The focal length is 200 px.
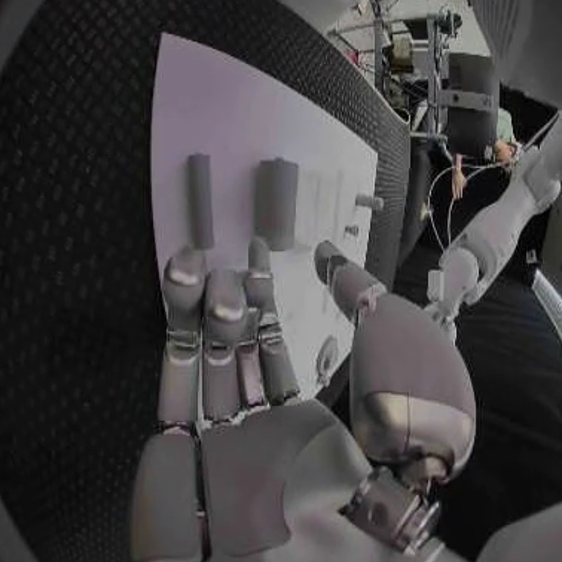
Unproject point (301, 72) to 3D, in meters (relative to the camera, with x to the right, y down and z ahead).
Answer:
(0.016, -0.175, 0.164)

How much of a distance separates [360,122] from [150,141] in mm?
306

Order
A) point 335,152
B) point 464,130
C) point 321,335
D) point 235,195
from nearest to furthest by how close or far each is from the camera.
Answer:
point 235,195
point 335,152
point 321,335
point 464,130

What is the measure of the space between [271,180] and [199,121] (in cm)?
6.4

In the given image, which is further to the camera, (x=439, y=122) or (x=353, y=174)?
(x=439, y=122)

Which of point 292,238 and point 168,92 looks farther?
point 292,238

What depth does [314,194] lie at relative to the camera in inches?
8.74

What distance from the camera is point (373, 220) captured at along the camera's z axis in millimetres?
393

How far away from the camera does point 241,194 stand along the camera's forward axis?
0.158 m

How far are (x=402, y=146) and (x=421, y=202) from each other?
1067 millimetres

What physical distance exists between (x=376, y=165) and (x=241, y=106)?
0.322m

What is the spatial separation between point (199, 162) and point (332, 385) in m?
0.459

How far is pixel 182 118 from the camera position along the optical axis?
10.8cm

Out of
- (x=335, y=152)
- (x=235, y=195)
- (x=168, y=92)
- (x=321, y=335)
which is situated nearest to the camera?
(x=168, y=92)

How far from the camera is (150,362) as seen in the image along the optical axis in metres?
0.131

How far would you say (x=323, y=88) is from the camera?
7.64 inches

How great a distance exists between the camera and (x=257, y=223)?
0.573 feet

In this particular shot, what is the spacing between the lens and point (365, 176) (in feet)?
1.030

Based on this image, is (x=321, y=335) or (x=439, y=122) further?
(x=439, y=122)

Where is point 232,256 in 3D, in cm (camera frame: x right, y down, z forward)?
(-4.1, -1.6, 16.6)

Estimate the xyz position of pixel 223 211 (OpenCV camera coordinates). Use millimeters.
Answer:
(-45, -43, 150)

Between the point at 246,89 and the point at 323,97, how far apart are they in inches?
4.49

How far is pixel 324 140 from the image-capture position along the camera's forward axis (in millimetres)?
215
